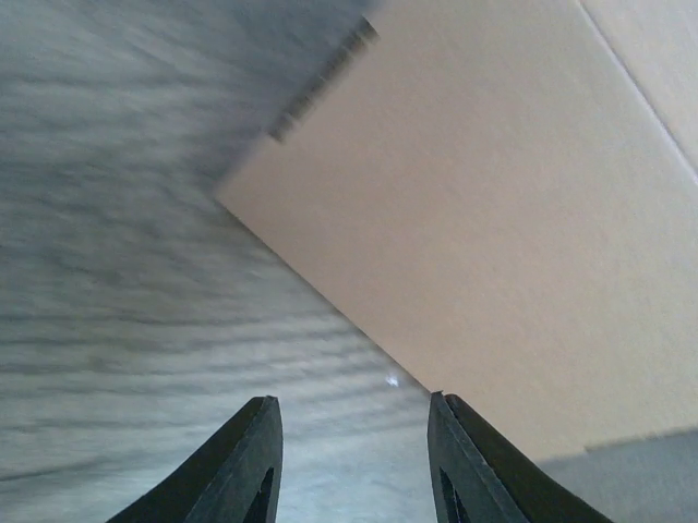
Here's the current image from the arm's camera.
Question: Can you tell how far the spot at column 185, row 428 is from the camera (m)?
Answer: About 0.169 m.

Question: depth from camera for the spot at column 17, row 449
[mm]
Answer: About 145 mm.

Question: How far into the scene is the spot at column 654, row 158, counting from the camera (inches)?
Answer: About 4.3 in.

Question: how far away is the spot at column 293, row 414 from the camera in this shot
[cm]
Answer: About 18.9 cm.

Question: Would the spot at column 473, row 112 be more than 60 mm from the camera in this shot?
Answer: Yep.

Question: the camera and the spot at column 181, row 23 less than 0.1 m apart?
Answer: Nope.

